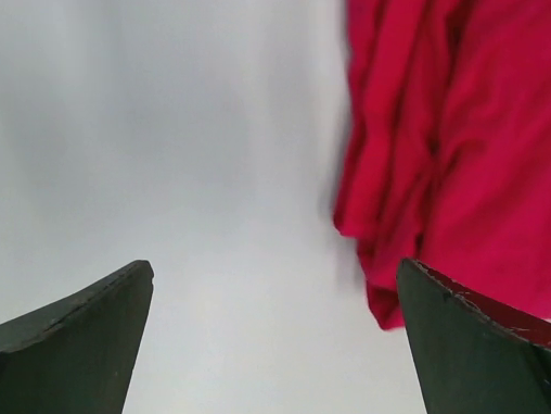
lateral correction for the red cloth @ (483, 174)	right
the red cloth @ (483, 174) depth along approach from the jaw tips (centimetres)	6
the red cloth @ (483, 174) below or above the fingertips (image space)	above
